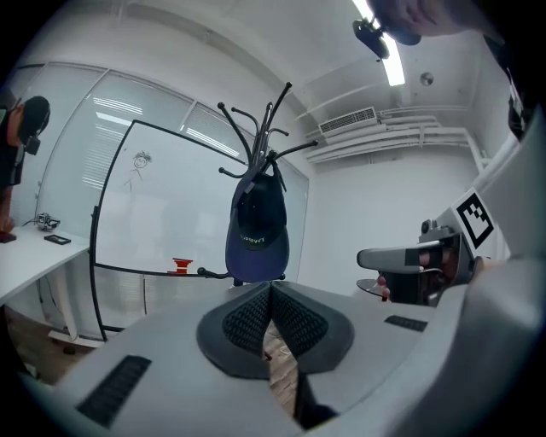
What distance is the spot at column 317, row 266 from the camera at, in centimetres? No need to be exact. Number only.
213
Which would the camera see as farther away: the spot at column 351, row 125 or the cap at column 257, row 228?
spot at column 351, row 125
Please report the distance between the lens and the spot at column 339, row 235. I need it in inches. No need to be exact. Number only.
81
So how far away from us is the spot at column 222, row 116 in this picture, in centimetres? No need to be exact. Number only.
120
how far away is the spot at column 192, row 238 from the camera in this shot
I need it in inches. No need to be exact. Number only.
29
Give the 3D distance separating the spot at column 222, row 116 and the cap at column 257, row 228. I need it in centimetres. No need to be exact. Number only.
158
